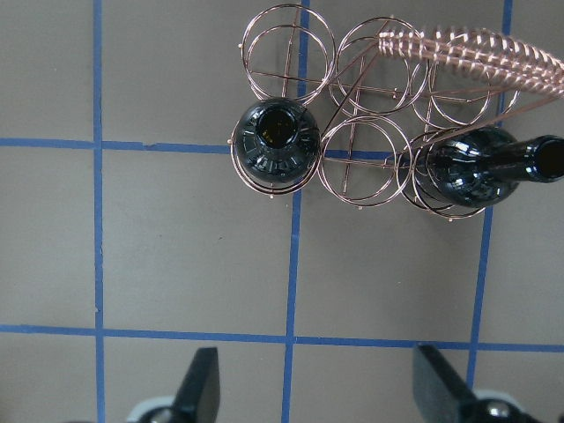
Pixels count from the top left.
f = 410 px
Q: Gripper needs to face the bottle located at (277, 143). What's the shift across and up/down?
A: 0.016 m to the left / 0.092 m up
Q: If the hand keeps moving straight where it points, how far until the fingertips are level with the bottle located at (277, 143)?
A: 0.091 m
